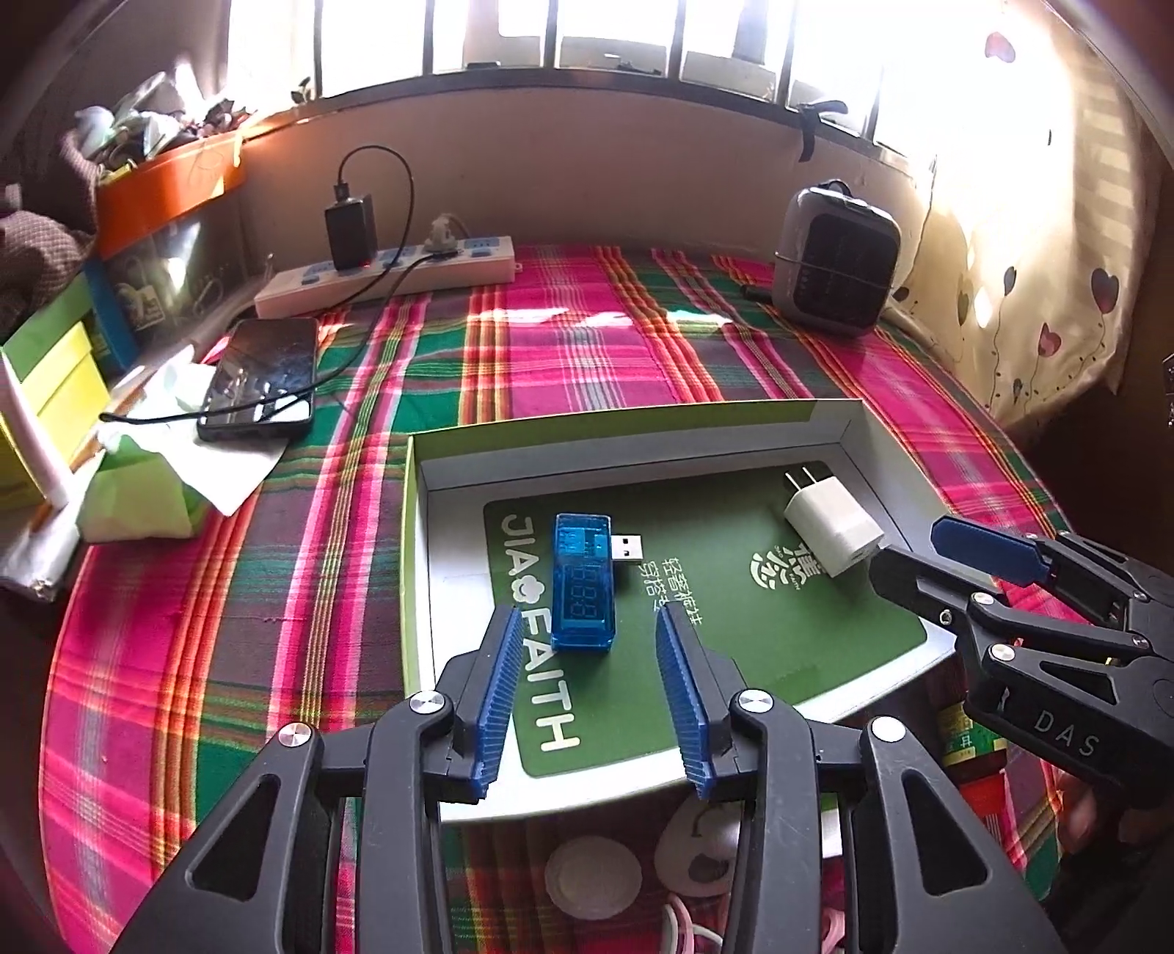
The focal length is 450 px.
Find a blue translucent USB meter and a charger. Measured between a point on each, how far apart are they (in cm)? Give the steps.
Blue translucent USB meter: at (585, 594), depth: about 15.5 cm
Charger: at (825, 514), depth: about 17.9 cm
Difference in the image plane: about 10.9 cm
Depth difference = 17.9 - 15.5 = 2.4 cm
Distance = sqrt(difference in the image plane^2 + depth difference^2) = sqrt(10.9^2 + 2.4^2) = 11.2 cm
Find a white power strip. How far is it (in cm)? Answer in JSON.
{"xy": [307, 289], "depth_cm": 31.7}
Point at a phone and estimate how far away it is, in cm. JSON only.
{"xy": [271, 356], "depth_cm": 24.8}
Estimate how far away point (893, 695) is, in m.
0.145
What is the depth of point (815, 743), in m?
0.067
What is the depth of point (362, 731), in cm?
7.1
